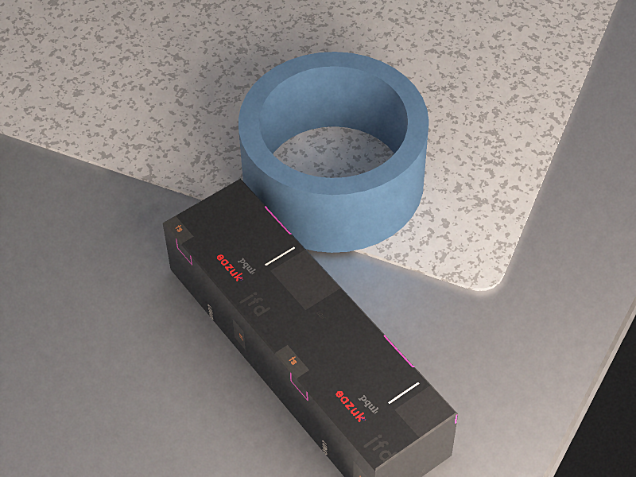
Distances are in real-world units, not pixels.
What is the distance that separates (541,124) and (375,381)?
0.215 meters

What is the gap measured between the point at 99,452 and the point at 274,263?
121 mm

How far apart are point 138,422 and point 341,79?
0.213 m

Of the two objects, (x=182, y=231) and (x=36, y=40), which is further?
(x=36, y=40)

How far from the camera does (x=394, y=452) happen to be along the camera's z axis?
0.577 m

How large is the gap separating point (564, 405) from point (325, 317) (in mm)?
123

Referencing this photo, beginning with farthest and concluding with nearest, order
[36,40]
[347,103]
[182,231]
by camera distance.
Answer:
[36,40] → [347,103] → [182,231]

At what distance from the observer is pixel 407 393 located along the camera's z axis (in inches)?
23.42

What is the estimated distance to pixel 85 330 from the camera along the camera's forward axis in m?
0.666

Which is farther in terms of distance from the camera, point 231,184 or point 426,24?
point 426,24

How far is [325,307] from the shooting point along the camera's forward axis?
62.3 cm

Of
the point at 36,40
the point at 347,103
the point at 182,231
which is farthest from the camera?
the point at 36,40

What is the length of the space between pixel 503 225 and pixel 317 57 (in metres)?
0.132

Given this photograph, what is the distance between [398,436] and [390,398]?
0.019 metres

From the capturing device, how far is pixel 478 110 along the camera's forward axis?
2.451 feet

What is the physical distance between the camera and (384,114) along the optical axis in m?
0.715

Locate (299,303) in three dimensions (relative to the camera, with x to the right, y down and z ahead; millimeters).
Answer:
(-9, 30, 624)

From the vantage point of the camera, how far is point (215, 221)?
25.73 inches

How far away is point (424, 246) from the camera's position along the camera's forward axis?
2.268ft

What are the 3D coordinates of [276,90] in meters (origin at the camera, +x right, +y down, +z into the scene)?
(-0.022, -0.078, 0.696)

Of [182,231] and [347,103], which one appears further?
[347,103]

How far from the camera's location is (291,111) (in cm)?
72.0

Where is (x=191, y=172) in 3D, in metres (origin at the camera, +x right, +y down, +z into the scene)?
(-0.068, -0.036, 0.722)
